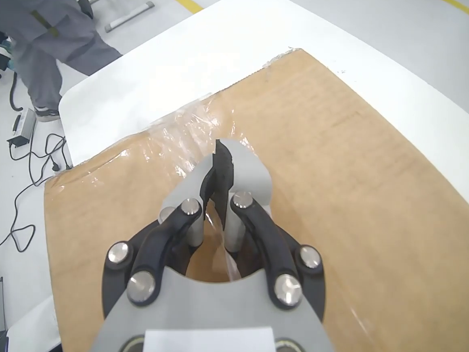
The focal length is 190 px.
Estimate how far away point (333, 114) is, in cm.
12.7
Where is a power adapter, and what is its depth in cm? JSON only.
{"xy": [25, 122], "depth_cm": 125.2}
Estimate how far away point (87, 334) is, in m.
0.102
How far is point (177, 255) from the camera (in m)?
0.077
